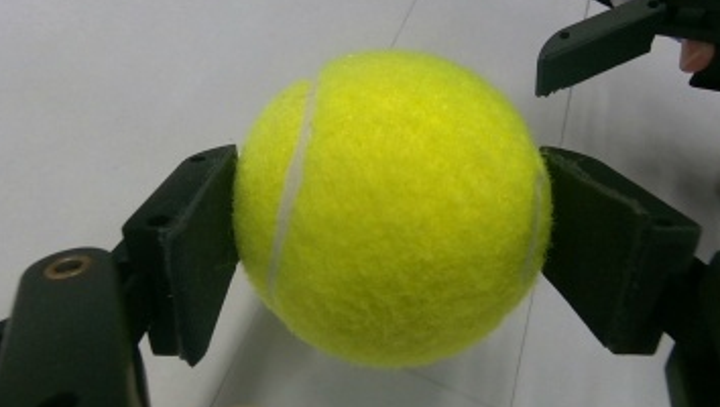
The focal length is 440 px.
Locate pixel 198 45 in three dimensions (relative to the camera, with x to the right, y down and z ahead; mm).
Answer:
(-67, -65, 184)

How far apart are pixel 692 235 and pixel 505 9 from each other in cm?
22.2

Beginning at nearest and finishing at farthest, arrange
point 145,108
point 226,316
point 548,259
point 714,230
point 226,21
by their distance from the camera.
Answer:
point 548,259 < point 226,316 < point 145,108 < point 226,21 < point 714,230

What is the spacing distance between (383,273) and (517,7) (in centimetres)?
24.1

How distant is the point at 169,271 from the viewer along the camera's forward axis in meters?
0.07

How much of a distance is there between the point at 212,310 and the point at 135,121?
0.349ft

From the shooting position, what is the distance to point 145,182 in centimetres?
15.2

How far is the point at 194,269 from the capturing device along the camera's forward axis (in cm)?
7.6

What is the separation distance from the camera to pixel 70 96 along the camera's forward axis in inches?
6.23

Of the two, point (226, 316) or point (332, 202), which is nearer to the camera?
point (332, 202)

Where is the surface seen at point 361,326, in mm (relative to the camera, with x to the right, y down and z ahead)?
(0, 22, 77)

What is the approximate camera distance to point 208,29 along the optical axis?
0.19 metres

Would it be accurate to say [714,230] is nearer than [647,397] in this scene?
No

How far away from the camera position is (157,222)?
0.07 m

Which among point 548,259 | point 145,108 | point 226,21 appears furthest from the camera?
point 226,21

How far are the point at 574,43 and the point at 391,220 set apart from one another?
0.12 meters

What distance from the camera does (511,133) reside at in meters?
0.08

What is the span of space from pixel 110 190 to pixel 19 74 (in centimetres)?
5.7

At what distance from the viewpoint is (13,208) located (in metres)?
0.14

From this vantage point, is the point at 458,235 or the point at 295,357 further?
the point at 295,357

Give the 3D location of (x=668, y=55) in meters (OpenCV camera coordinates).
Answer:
(0.193, -0.092, 0.278)

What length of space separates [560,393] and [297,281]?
130 millimetres

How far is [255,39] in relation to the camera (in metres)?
0.19
